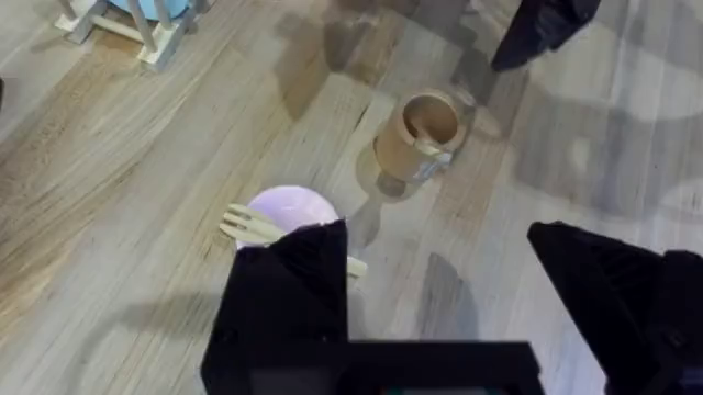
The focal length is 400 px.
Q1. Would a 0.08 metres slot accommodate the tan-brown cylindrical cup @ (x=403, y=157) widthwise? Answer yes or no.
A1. Yes.

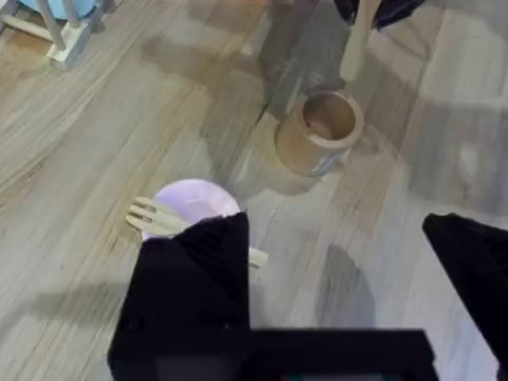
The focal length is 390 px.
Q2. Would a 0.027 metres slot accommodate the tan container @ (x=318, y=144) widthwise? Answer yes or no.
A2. No.

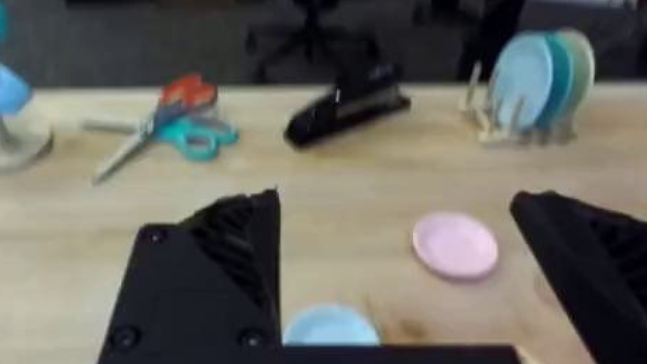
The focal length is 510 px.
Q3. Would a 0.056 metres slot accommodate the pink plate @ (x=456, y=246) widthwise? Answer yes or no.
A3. No.

